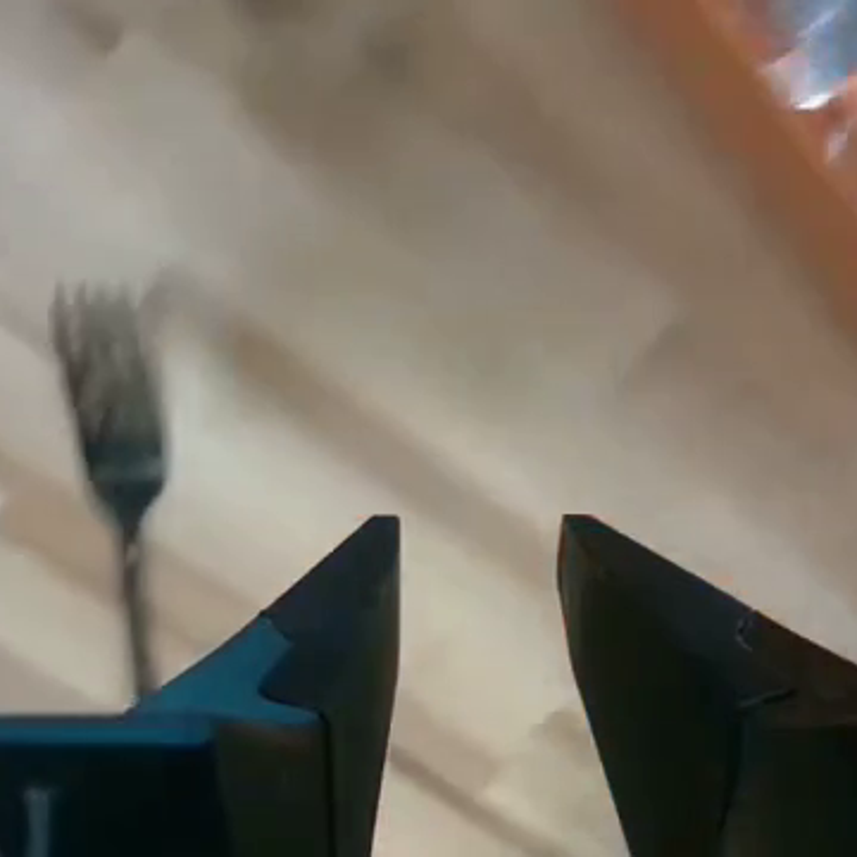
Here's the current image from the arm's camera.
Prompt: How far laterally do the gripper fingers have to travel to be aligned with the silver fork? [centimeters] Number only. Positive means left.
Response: +10.6

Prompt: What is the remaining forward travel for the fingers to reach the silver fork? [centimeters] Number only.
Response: 12.5

